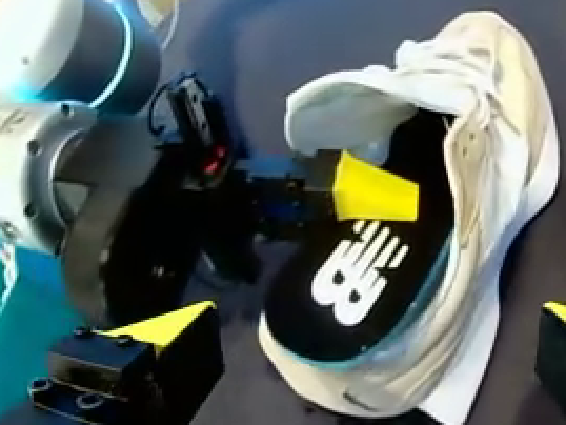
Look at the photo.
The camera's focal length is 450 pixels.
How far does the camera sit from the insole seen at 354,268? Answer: about 18.9 centimetres
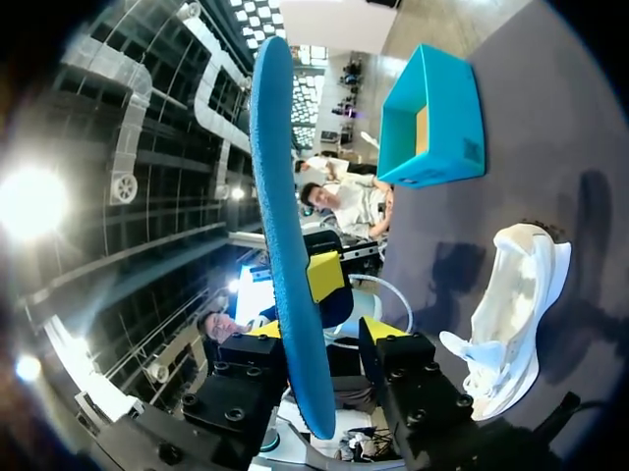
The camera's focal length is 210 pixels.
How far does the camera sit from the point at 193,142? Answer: about 439.0 centimetres
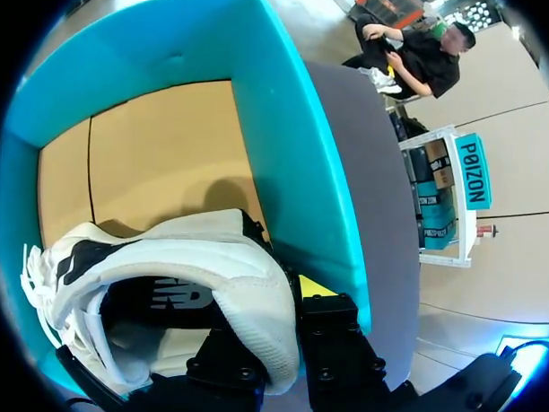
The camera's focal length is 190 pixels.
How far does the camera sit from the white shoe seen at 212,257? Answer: about 7.3 centimetres
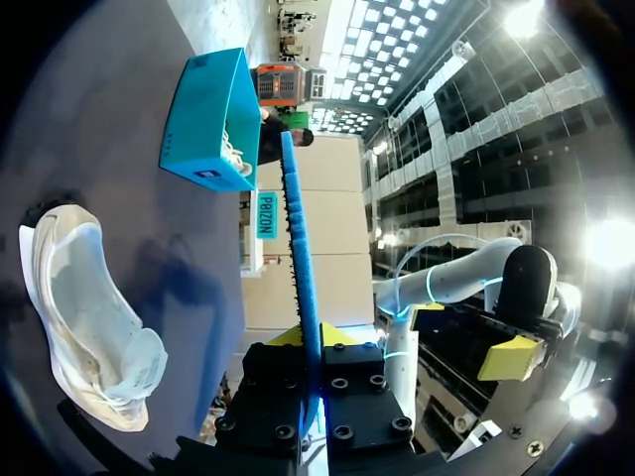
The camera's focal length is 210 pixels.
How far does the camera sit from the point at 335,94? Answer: about 586.8 centimetres
